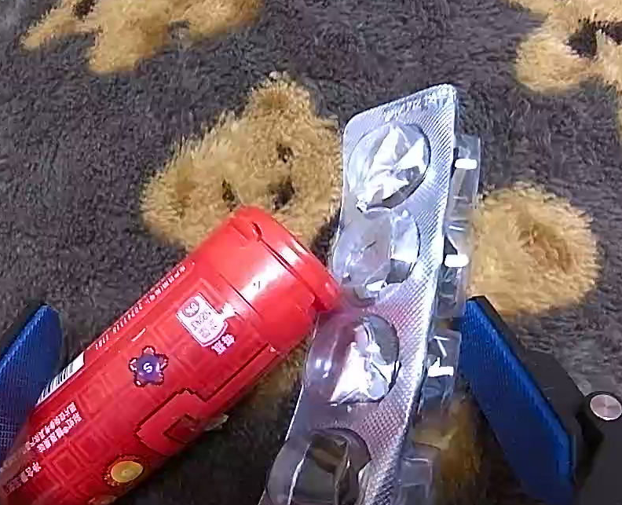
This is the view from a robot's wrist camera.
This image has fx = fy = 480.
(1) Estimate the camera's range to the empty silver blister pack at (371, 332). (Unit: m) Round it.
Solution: 0.10 m
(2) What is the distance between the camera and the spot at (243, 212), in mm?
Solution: 105 mm
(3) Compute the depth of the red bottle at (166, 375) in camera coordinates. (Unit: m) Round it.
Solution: 0.09 m
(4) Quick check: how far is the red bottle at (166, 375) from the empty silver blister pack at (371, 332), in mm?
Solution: 41 mm
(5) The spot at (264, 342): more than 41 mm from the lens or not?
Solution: Yep
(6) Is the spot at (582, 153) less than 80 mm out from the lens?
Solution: Nope
